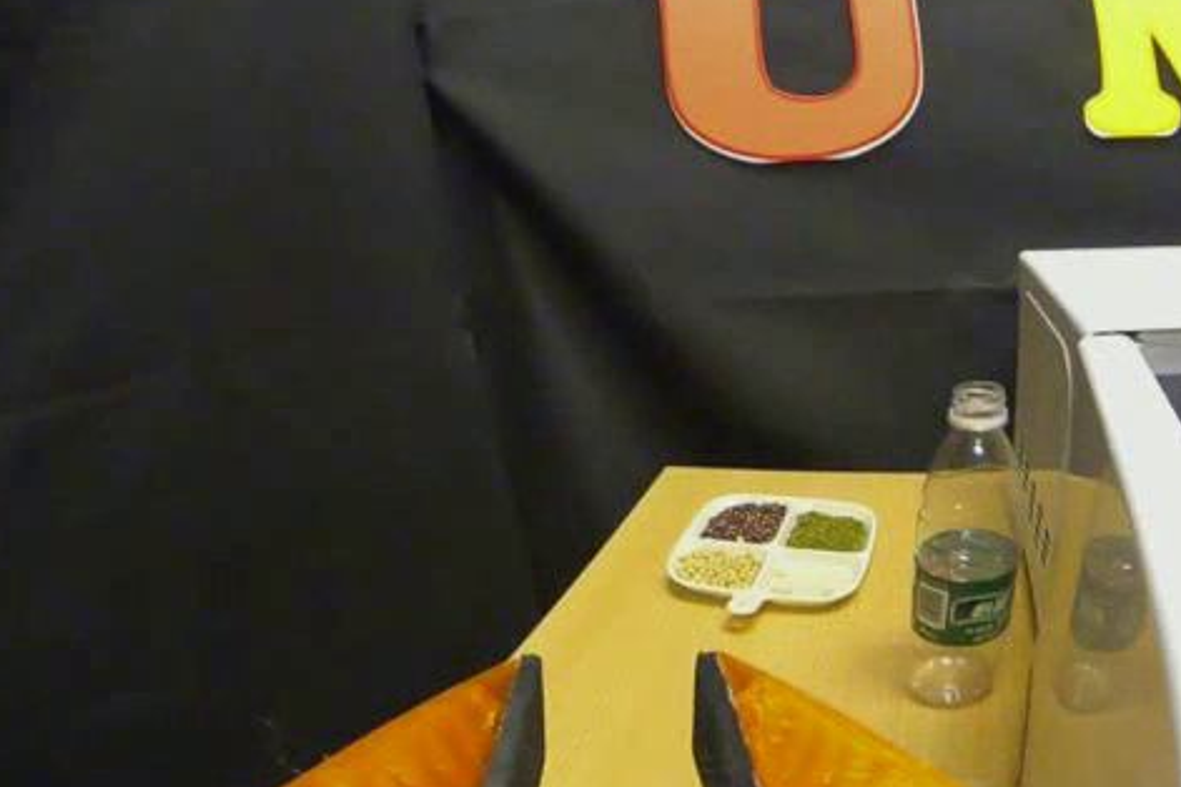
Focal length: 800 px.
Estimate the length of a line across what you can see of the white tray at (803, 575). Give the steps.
True size ~ 15.1 cm
Opposite edges: (668, 553), (871, 553)
Apparent size = 871 - 668 = 203 px
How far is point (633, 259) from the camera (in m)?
0.804
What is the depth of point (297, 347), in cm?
69.8
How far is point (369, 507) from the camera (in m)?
0.755
